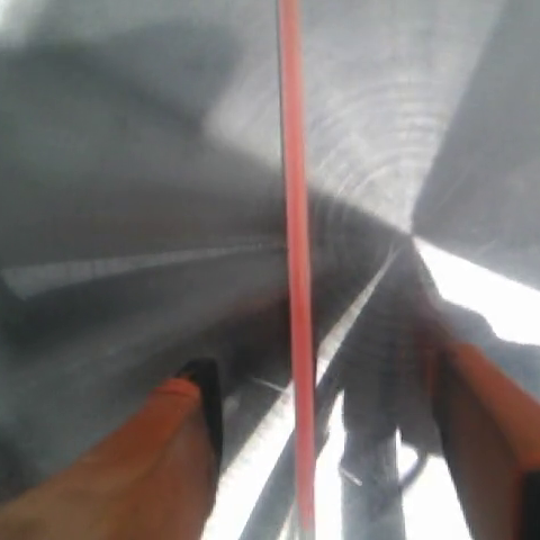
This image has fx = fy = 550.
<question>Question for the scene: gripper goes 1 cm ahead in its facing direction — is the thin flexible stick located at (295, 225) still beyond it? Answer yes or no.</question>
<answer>Yes</answer>
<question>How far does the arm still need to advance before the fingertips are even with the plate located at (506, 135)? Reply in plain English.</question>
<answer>Measured along the approach axis, the fingertips are short of the plate located at (506, 135) by 3.8 cm.</answer>
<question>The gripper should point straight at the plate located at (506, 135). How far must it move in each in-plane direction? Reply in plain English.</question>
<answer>Relative to where the gripper currently aims, the plate located at (506, 135) lies 4.4 cm to the right and 5.1 cm up.</answer>
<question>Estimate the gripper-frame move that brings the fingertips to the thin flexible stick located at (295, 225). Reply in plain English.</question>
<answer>Using the gripper's own axes, the move from the fingertips to the thin flexible stick located at (295, 225) is 0.9 cm to the left, 3.0 cm up and 3.3 cm forward.</answer>
